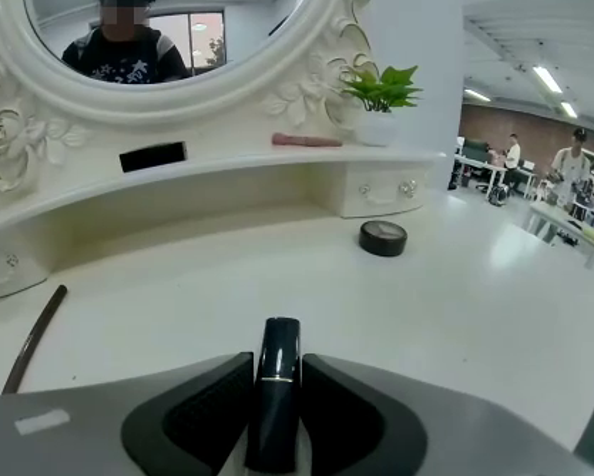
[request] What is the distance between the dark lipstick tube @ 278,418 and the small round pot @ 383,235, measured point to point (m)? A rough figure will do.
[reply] Around 0.18 meters.
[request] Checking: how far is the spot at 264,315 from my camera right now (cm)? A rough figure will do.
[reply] Maybe 14 centimeters.
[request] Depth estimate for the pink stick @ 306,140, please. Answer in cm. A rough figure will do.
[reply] Somewhere near 25 centimeters.
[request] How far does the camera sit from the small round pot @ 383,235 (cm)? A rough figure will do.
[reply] Estimated at 21 centimeters.
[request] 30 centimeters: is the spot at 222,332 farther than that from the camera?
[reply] No.
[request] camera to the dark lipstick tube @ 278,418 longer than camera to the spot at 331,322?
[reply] No.
